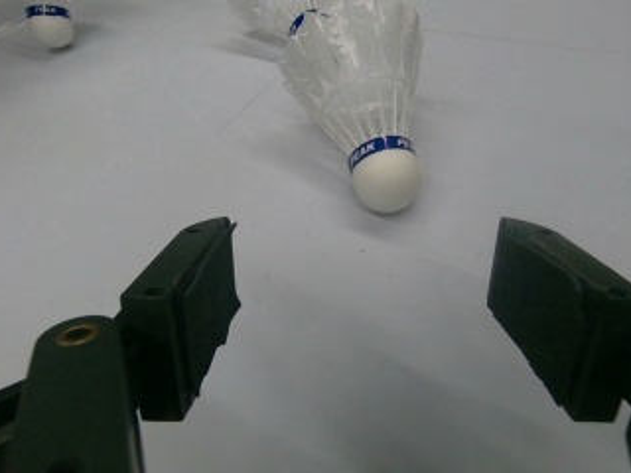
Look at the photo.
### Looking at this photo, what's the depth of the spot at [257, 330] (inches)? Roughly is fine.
6

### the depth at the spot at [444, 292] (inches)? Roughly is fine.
6

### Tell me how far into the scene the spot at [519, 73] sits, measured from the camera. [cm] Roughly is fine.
22

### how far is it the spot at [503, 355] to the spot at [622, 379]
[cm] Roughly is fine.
6

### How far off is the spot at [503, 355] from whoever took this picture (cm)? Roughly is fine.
12

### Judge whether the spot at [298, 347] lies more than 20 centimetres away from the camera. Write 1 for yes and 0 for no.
0

